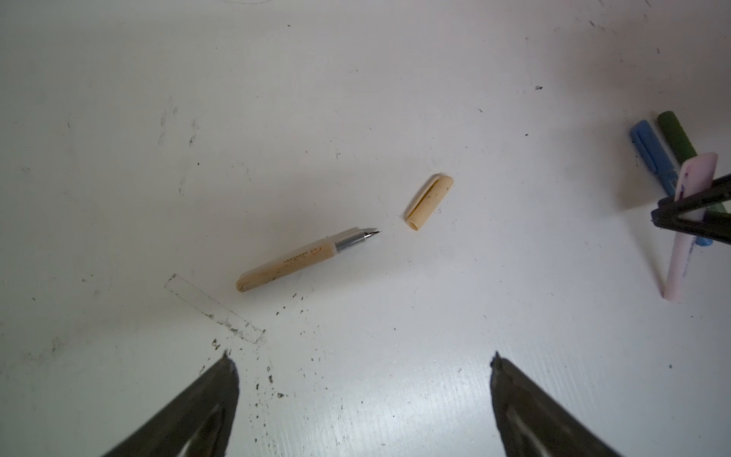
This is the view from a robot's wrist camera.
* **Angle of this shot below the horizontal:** 77 deg
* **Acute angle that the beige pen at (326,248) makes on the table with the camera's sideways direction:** 21 deg
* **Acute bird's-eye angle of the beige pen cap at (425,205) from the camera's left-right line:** 48 deg
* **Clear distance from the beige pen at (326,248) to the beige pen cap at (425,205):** 1 inch
